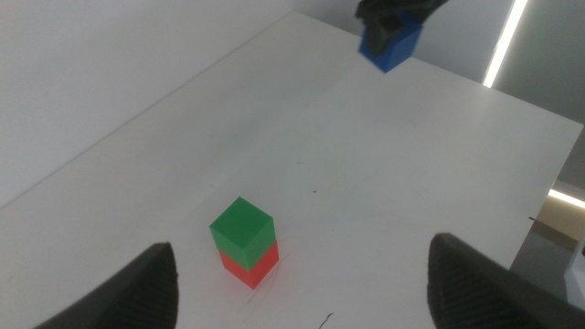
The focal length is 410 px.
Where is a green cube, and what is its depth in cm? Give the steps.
Location: (242, 228)
Edges: (222, 214), (265, 250)
Size in the image = sqrt((265 - 222)^2 + (250 - 214)^2) = 56 px
Actual size ≈ 6.4 cm
Distance = focal length * actual size / size in the image = 410 * 6.4 / 56 = 46.9 cm
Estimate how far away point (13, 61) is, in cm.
51.1
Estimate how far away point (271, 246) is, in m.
0.480
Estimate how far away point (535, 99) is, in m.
0.800
